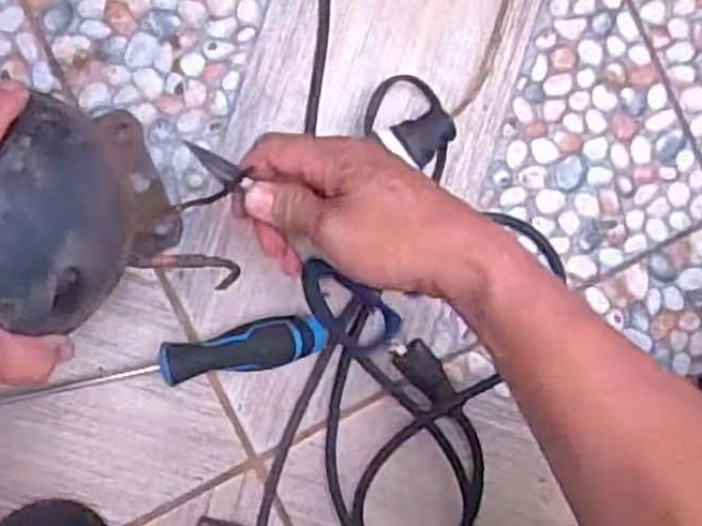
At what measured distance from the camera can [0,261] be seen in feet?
1.138

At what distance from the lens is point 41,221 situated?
35.2cm

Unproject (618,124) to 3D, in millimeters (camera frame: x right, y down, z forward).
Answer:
(201, -105, 596)

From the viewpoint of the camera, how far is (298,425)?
0.550 meters

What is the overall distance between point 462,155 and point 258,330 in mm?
197

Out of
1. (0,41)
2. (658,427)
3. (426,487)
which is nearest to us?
(658,427)

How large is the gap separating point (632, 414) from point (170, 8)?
0.394 metres

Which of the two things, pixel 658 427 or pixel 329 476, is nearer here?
pixel 658 427

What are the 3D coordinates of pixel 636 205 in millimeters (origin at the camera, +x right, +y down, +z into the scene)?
(215, -44, 601)

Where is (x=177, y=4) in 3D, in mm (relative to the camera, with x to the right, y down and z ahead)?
(-122, -180, 526)

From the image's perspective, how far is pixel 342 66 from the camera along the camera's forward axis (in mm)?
551

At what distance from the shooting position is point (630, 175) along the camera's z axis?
1.961ft

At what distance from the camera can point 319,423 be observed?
0.552 m

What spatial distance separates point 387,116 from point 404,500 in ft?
0.907

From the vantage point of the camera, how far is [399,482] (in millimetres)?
557

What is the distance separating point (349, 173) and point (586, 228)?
0.270 m

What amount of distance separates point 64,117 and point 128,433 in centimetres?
24.9

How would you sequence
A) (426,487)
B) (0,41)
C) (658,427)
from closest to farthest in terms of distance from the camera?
(658,427), (0,41), (426,487)

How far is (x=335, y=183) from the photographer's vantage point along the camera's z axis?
1.297ft

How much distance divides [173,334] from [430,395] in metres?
0.187

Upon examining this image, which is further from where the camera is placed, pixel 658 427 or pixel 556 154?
pixel 556 154

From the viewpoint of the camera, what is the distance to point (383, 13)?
55.7 cm

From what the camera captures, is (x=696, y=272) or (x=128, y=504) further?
(x=696, y=272)
